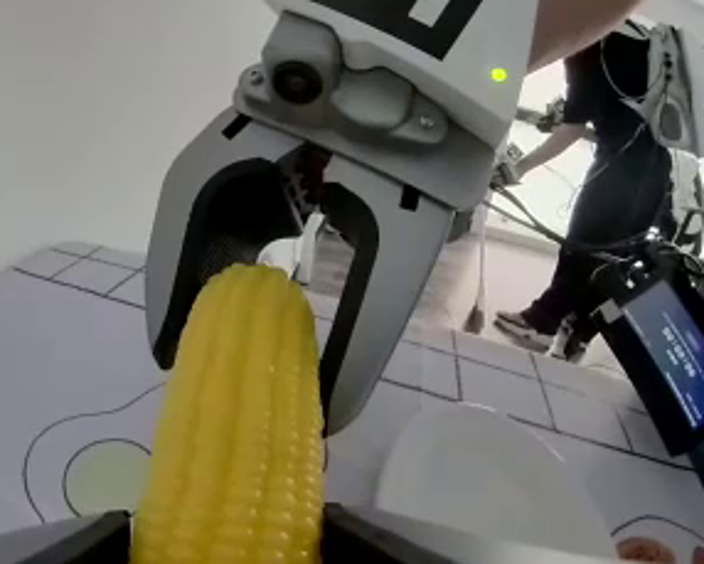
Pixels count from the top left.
In this photo, does the spot at (466, 67) lie less than 9 inches from the point the shot was taken from?
(A) Yes
(B) No
=> A
Please tell me the depth of the spot at (493, 373) as seen from the camera.
(A) 7.6 inches
(B) 17.5 inches
(C) 11.6 inches
=> C
Distance, the spot at (444, 360) to the spot at (390, 112)?
(A) 3.5 inches
(B) 5.3 inches
(C) 8.1 inches
=> C
